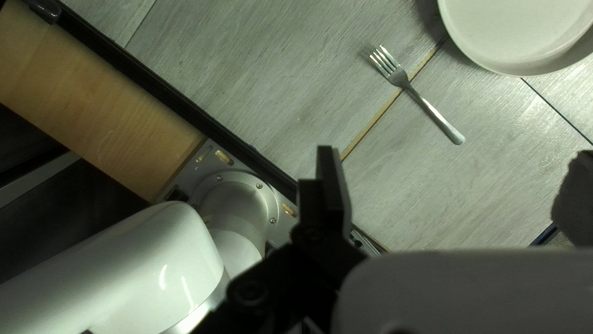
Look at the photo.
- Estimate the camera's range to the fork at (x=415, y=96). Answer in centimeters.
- 52.4 centimeters
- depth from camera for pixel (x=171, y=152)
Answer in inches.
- 21.0 inches
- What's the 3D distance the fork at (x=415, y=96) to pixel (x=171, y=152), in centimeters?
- 33.7 centimeters
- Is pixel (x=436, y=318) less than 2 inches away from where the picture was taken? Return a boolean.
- false
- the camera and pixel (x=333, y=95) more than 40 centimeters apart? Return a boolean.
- true
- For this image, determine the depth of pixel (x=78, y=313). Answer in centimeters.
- 23.6 centimeters
